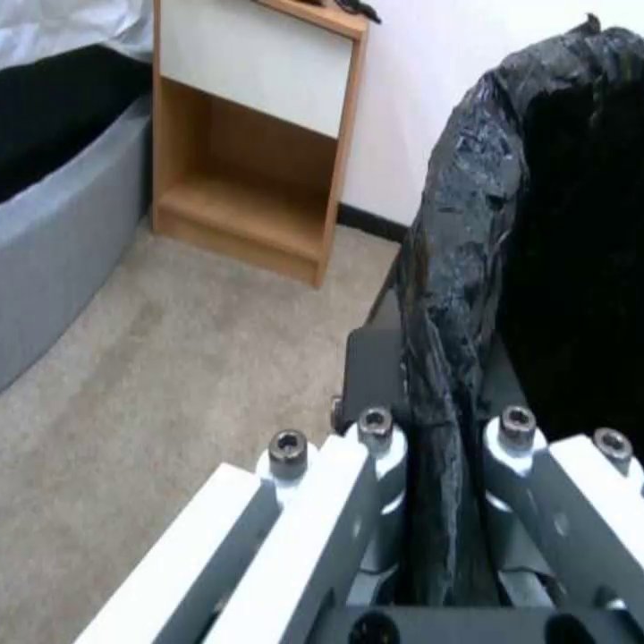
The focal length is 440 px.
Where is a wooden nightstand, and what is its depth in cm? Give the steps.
Pixel: (258, 79)
Edges: (154, 117), (348, 149)
Size in pixels = √((348 - 154)² + (149 - 117)²) = 197 px
True size ≈ 40.7 cm
Distance = focal length × true size / size in pixels = 440 × 40.7 / 197 = 90.9 cm
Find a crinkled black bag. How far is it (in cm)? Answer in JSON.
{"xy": [612, 220], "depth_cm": 18.3}
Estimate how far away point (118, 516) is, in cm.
56.2
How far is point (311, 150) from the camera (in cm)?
122.1
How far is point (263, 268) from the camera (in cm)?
103.3
